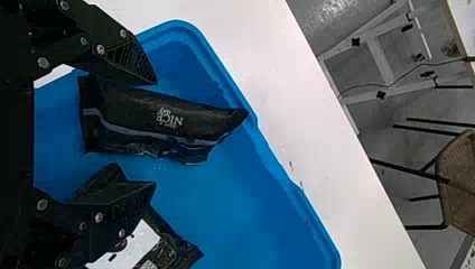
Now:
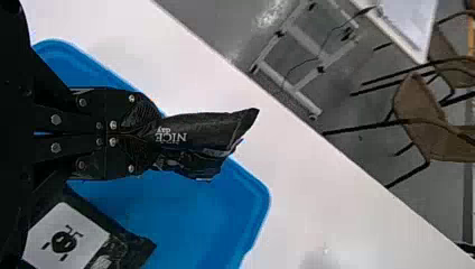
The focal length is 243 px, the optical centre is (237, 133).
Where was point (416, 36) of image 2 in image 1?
out of view
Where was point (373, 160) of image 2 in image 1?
hidden
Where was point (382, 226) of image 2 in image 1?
out of view
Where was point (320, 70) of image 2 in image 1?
[381, 95]
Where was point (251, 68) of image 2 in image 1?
hidden
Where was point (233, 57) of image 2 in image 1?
hidden
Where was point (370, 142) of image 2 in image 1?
[390, 180]
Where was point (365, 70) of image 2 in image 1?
[417, 105]
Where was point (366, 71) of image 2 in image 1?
[418, 107]
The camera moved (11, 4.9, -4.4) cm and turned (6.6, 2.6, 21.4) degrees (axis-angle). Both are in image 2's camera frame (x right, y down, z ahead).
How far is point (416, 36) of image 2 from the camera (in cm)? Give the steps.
Same point in image 1: out of view, so can't triangulate
Estimated depth ~ 90.4 cm
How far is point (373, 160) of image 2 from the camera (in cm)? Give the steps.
Same point in image 1: hidden, so can't triangulate
Estimated depth ~ 166.6 cm
